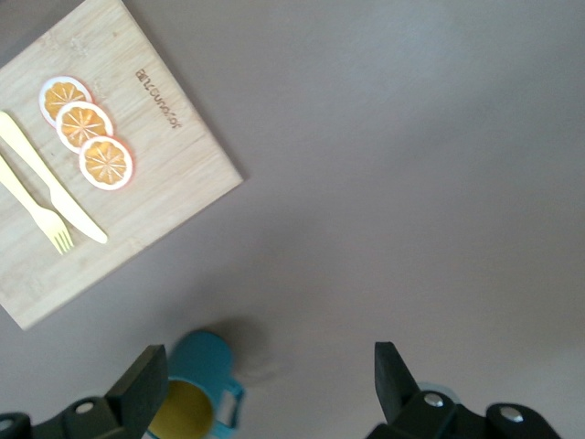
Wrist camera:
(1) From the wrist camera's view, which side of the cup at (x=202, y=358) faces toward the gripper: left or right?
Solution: right
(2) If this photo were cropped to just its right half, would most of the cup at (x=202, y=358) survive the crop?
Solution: no
